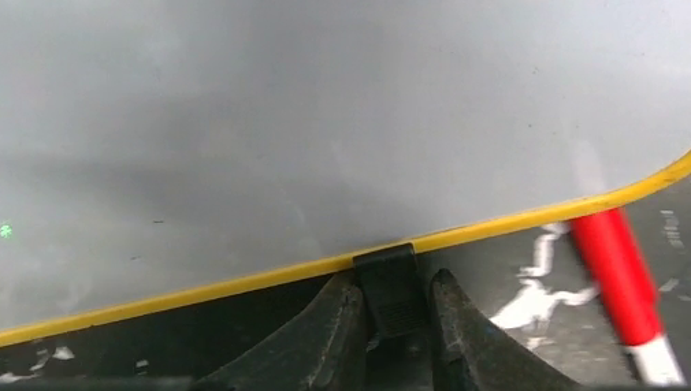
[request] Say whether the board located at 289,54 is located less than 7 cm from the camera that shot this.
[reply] No
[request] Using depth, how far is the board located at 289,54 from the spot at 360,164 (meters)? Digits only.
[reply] 0.03
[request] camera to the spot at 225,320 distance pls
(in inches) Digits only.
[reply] 7
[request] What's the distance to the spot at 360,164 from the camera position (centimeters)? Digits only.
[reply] 11
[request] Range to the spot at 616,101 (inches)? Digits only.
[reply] 4
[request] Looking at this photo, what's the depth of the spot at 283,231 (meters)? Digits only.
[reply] 0.13
